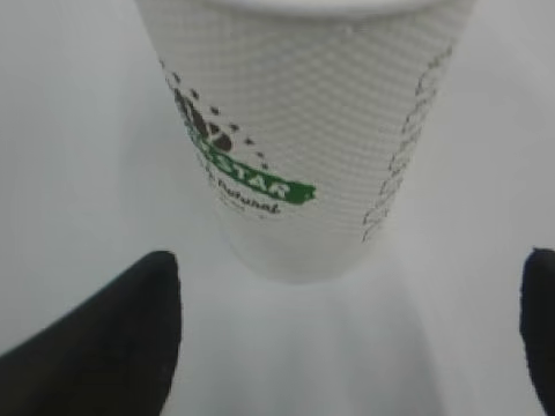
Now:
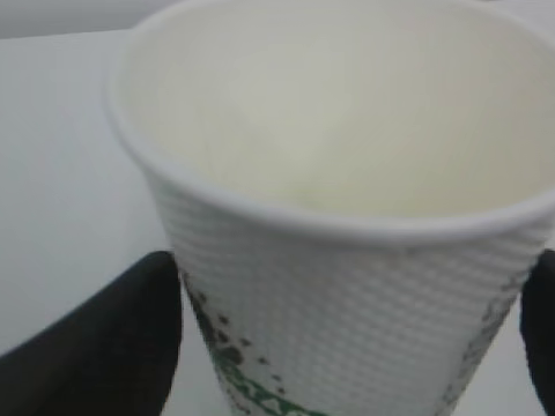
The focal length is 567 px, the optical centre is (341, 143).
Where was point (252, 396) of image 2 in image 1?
[241, 178]
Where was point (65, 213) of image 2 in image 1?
[76, 88]
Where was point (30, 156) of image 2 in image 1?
[40, 43]
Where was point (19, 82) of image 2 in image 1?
out of view
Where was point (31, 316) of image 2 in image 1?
[55, 166]
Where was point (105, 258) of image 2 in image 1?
[115, 123]
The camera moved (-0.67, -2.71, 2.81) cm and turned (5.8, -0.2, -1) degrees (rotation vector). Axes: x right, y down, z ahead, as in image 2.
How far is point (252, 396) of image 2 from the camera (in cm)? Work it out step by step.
Same point in image 1: (241, 178)
Lens distortion: small
Without the rotation = (241, 178) rotated by (-5.8, 0.2, 1) degrees = (241, 234)
Shift in y = 234 − 396 = -162 px
Pixels from centre = 234 − 143 = 91 px
Depth = (focal length × move down − pixels from centre × move ahead) ÷ shift = (567 × (-2.71) − 91 × 2.81) ÷ (-162) = (-1536.57 − 255.71) ÷ (-162) = -1792.28 ÷ (-162) = 11.1 cm
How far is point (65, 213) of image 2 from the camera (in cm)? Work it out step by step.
Same point in image 1: (76, 88)
Lens distortion: small
Without the rotation = (76, 88) rotated by (-5.8, 0.2, 1) degrees = (80, 141)
Shift in y = 141 − 213 = -72 px
Pixels from centre = 141 − 143 = -2 px
Depth = (focal length × move down − pixels from centre × move ahead) ÷ shift = (567 × (-2.71) − (-2) × 2.81) ÷ (-72) = (-1536.57 − (-5.62)) ÷ (-72) = -1530.95 ÷ (-72) = 21.3 cm
